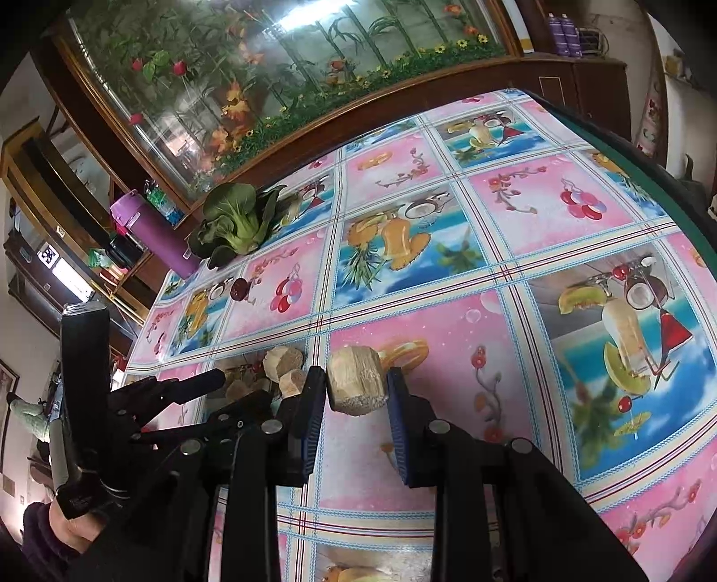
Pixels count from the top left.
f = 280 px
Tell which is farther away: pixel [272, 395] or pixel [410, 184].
pixel [410, 184]
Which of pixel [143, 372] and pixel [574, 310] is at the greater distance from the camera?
pixel [143, 372]
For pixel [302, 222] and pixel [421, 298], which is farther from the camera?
pixel [302, 222]
